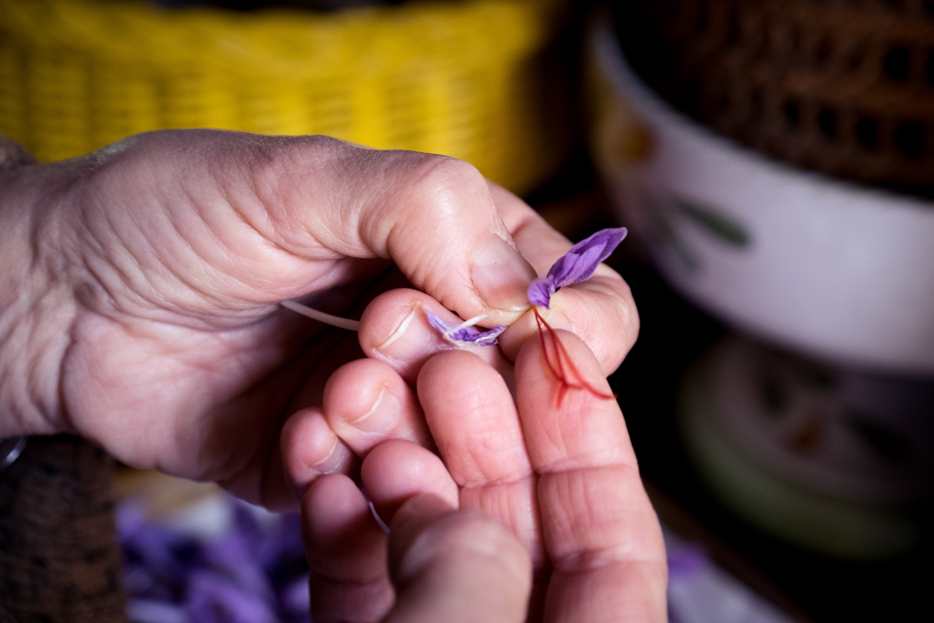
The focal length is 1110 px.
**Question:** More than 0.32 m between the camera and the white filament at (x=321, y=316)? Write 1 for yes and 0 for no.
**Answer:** 0

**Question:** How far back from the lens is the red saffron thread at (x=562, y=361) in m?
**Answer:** around 0.186 m

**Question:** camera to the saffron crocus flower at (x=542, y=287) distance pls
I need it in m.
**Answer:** around 0.192 m

